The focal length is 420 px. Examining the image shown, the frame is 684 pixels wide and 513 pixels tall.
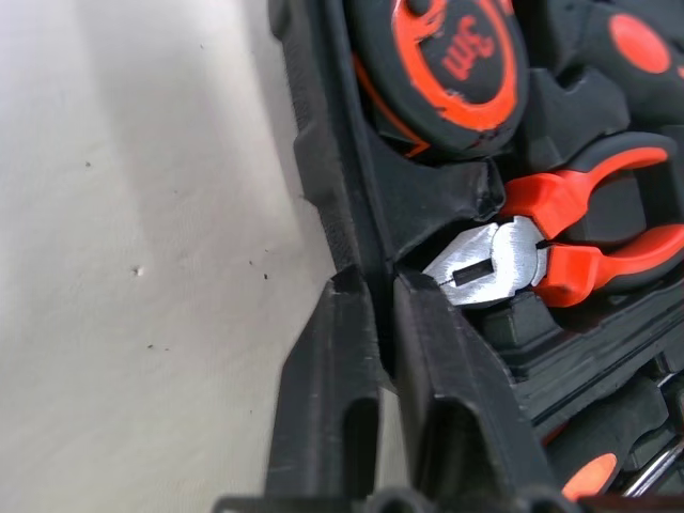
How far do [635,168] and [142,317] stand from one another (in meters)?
0.16

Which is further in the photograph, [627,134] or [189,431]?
[627,134]

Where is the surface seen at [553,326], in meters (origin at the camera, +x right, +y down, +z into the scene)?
(0.057, 0.019, 0.115)

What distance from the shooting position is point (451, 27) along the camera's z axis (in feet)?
0.32

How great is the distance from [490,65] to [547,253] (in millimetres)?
52

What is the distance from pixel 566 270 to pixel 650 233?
4.8 cm

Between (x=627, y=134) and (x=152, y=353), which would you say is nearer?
(x=152, y=353)

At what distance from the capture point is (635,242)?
0.14 m

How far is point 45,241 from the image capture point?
0.09 metres

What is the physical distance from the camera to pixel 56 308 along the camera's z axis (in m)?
0.09

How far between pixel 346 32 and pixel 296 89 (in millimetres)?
16

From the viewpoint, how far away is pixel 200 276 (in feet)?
0.34

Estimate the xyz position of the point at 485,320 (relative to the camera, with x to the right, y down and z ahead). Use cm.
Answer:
(3.9, 1.7, 11.4)

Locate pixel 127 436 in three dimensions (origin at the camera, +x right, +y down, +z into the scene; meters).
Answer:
(-0.048, 0.040, 0.093)

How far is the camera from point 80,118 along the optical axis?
0.09 meters

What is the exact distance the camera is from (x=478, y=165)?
0.360 feet

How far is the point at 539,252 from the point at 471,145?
0.04 meters

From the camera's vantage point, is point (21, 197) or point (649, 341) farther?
point (649, 341)

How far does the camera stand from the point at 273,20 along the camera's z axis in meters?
0.10

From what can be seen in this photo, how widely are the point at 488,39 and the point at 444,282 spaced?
62 mm

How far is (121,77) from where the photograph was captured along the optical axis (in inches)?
3.87
